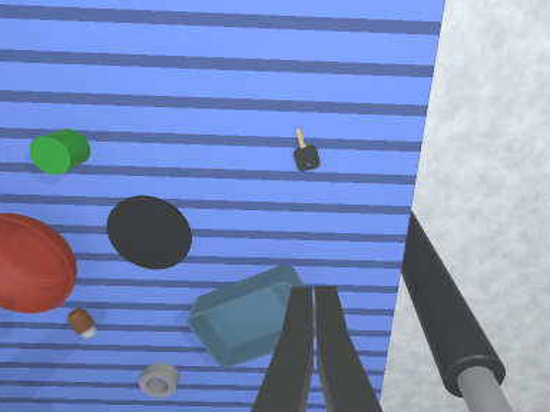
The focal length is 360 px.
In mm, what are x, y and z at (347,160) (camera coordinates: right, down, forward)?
(83, -50, 394)

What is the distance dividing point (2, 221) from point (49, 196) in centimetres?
6.0

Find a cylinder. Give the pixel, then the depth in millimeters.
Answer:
(59, 150), 385 millimeters

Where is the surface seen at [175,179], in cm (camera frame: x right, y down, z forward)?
(-11.1, -3.0, 42.6)

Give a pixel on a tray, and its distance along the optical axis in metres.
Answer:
(245, 318), 0.498 metres

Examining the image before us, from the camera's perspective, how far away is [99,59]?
38.0cm

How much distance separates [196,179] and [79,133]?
130 millimetres

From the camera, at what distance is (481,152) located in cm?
103.5

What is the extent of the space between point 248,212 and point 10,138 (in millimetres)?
267

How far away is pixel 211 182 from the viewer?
42.2 cm

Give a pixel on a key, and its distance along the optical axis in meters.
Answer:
(305, 155), 0.393 meters

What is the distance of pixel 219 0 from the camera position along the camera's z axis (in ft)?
1.132

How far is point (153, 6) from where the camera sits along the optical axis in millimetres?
354

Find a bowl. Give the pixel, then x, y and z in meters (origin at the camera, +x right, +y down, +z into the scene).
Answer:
[13, 262], at (-0.323, 0.072, 0.489)

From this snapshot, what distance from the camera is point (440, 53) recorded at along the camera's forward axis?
941mm

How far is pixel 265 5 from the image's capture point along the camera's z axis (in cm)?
34.2

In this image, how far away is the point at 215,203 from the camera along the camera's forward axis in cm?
43.3

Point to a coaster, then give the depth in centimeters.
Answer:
[149, 232], 45.4 centimeters

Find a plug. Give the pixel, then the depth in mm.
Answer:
(82, 322), 503 mm
